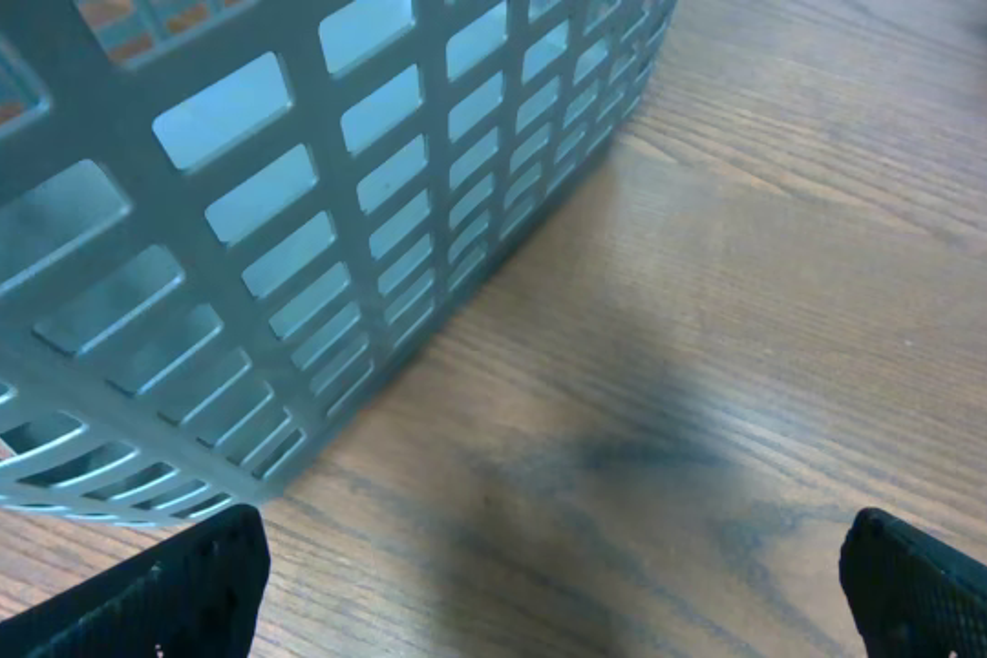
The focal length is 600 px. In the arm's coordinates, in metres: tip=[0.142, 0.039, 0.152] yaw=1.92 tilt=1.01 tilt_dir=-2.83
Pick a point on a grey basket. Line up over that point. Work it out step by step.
Grey basket: pixel (147, 161)
Spot straight below the gripper: (518, 628)
Offset right in the image ≈ -0.071 m
Offset up in the image ≈ 0.054 m
Image right, in the arm's axes = (cos(yaw), sin(yaw)) = (cos(1.92), sin(1.92)) = (-0.342, 0.940)
Image up, in the arm's axes = (-sin(yaw), cos(yaw)) = (-0.940, -0.342)
Move = offset right * image right + offset up * image up = -0.071 * (-0.342, 0.940) + 0.054 * (-0.940, -0.342) = (-0.026, -0.085) m
New position = tip + move = (0.142, 0.039) + (-0.026, -0.085) = (0.116, -0.046) m
Length of the move = sqrt((-0.026)^2 + (-0.085)^2) = 0.089 m
Lined up to begin with (within 0.02 m)? 0.089 >= 0.02, so no
